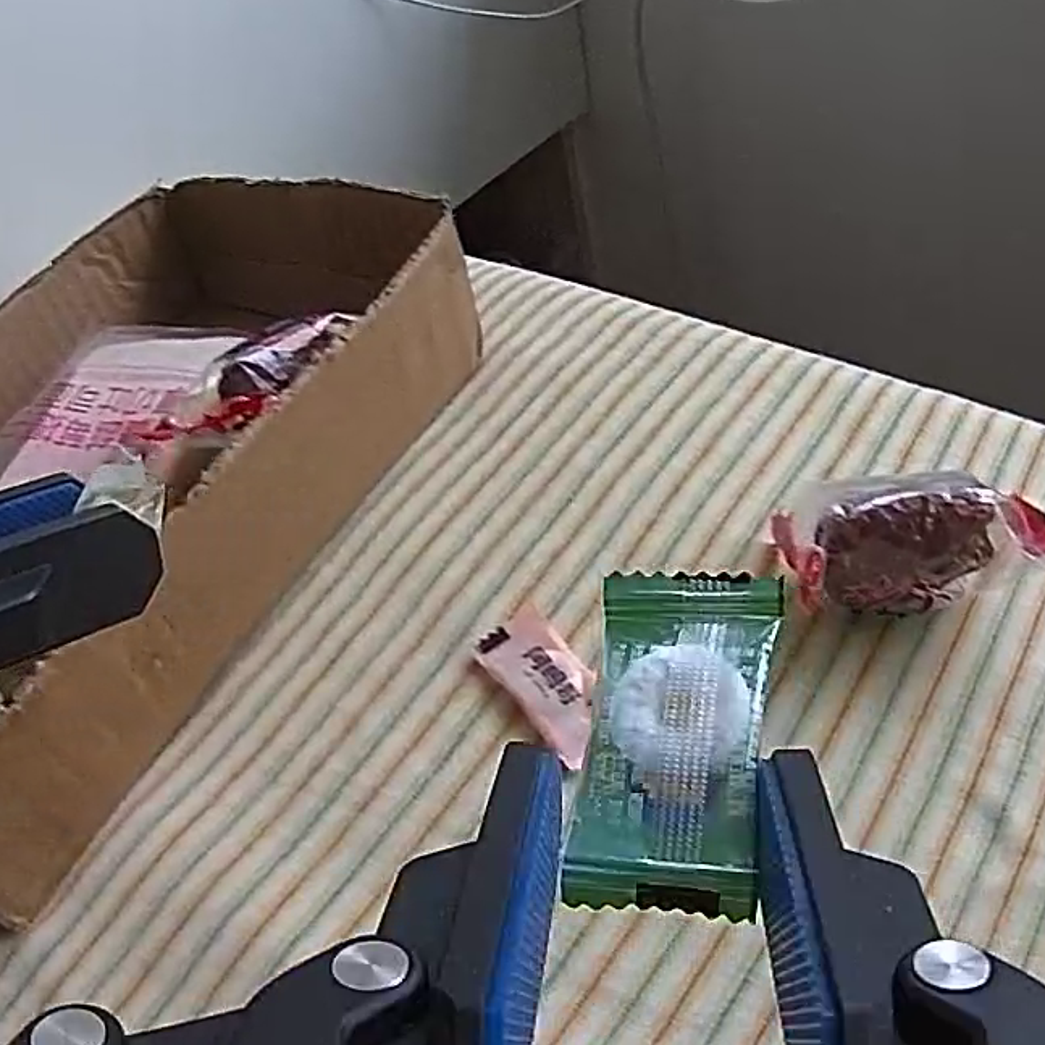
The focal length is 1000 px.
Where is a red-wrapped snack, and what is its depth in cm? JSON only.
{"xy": [903, 543], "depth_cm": 24.4}
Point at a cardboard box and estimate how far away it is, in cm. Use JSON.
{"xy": [204, 251], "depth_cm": 39.0}
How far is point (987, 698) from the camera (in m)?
0.245
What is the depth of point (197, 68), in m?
0.470
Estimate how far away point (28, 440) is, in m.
0.278
